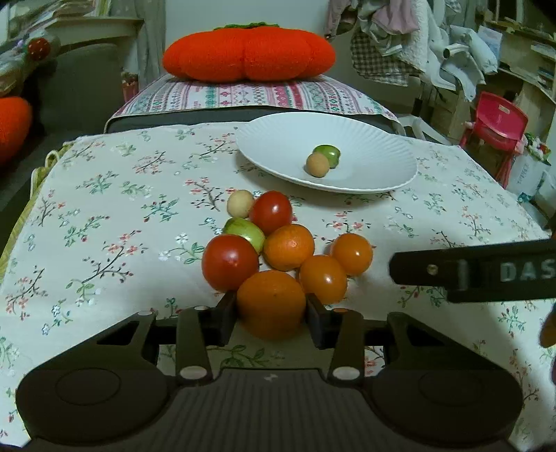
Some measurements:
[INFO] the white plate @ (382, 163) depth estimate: 11.3 in
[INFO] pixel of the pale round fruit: (240, 203)
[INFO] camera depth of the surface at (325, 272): 6.5 in
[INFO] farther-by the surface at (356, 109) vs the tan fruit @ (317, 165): 5.9 in
